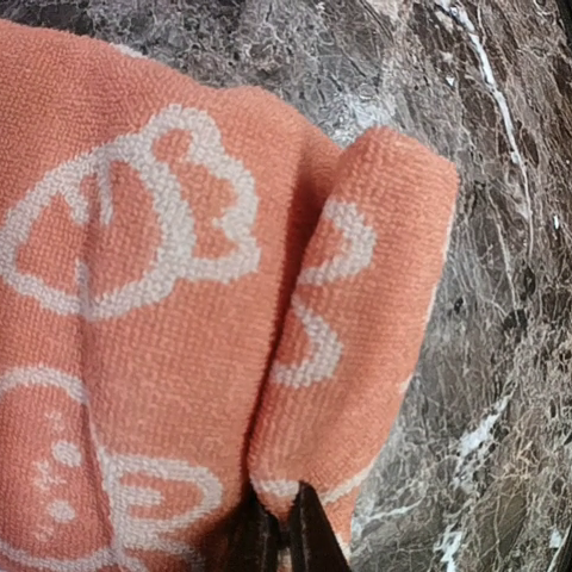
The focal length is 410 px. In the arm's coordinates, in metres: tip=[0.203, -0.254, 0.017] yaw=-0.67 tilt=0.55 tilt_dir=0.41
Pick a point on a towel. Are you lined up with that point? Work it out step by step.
Towel: at (169, 292)
Going straight down, the gripper lands at: (275, 491)
Offset right in the image ~ -0.026 m
Offset up in the image ~ 0.052 m
Image right, in the arm's axes = (cos(yaw), sin(yaw)) = (cos(-0.67), sin(-0.67)) = (0.784, -0.621)
Image up, in the arm's axes = (-sin(yaw), cos(yaw)) = (0.621, 0.784)
Move = offset right * image right + offset up * image up = -0.026 * (0.784, -0.621) + 0.052 * (0.621, 0.784) = (0.012, 0.057) m
Goal = tip + move = (0.203, -0.254) + (0.012, 0.057) = (0.215, -0.197) m
Length of the move = sqrt(0.012**2 + 0.057**2) = 0.058 m
Lined up (within 0.02 m)? 0.058 >= 0.02, so no
